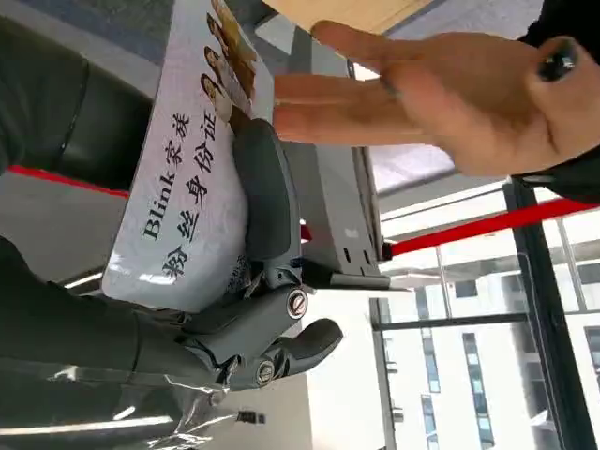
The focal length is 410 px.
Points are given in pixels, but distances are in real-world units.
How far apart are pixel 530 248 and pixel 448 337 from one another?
999 millimetres

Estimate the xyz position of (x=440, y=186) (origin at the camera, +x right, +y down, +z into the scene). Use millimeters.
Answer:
(1149, -321, 3458)

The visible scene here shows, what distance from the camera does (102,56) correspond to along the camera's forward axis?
5.326ft

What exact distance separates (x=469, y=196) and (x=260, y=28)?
2.519 metres

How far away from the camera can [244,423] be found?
334.3cm

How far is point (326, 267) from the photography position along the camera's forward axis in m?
1.186

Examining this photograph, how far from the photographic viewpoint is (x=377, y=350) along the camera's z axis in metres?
3.872

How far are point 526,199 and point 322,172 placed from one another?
2.586 meters

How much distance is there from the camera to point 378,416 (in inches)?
140.33

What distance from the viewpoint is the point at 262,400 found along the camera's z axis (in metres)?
3.272

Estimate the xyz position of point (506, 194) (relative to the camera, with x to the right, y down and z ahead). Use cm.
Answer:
(163.5, -24.2, 335.7)

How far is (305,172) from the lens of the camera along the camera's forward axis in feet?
4.303

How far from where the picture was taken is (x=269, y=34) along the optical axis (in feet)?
5.051

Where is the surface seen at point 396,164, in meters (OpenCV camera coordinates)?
(0.706, -0.450, 3.094)

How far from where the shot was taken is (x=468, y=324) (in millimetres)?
3452
